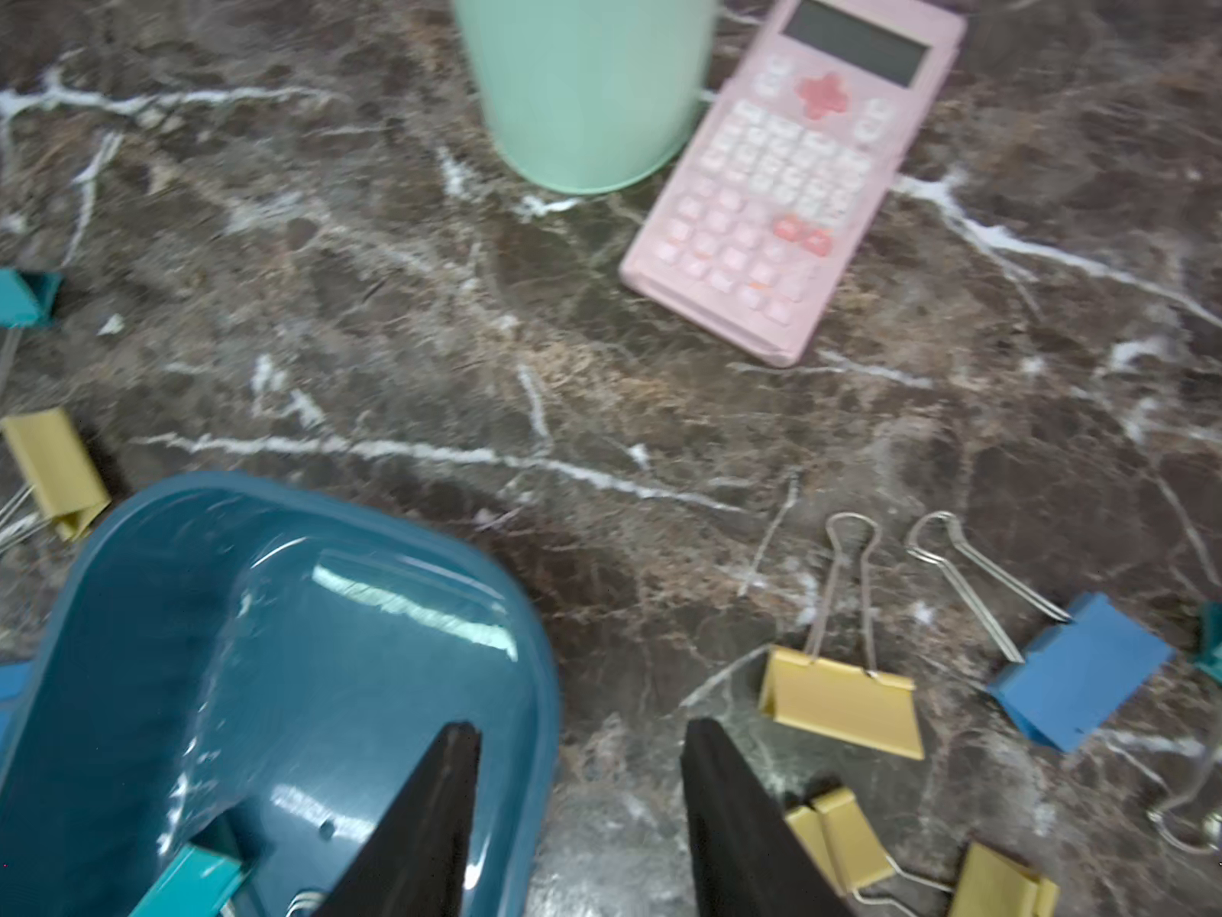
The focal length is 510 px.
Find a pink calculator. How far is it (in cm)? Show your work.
Location: (796, 183)
Endpoints: (710, 109), (882, 198)
Apparent span = √((882 - 710)² + (198 - 109)²) = 194 px
True span ≈ 8.0 cm
Depth = focal length · true span / apparent span = 510 · 8.0 / 194 = 21.0 cm
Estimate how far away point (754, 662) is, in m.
0.205
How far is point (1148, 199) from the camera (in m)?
0.217
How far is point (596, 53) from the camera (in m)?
0.176
